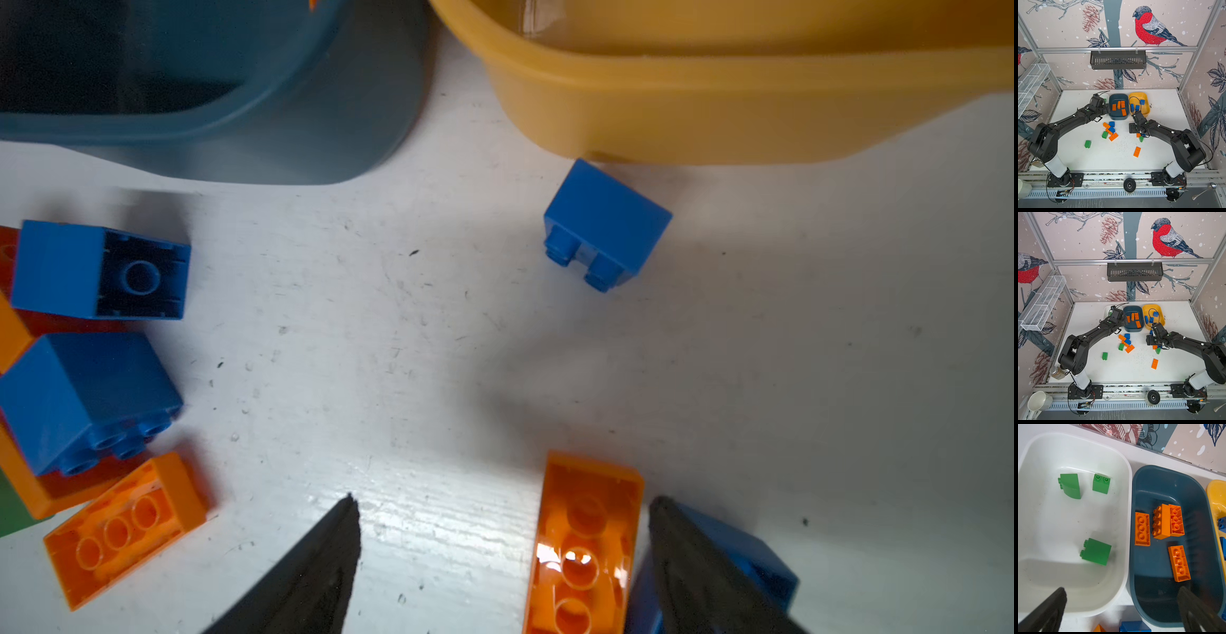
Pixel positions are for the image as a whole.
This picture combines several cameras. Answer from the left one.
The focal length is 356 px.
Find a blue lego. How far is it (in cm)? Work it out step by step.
Pixel: (606, 225)
Endpoints: (551, 201), (647, 259)
Apparent size = sqrt((647 - 551)^2 + (259 - 201)^2) = 112 px
True size: about 3.1 cm
Depth = focal length * true size / apparent size = 356 * 3.1 / 112 = 9.9 cm
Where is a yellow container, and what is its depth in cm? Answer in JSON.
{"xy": [713, 115], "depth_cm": 8.0}
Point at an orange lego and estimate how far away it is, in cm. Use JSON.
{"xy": [587, 543], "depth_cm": 11.7}
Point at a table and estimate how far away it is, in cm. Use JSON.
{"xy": [385, 329], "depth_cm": 14.4}
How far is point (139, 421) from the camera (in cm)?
14.3
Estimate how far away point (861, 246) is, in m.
0.12
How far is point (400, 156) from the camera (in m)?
0.14
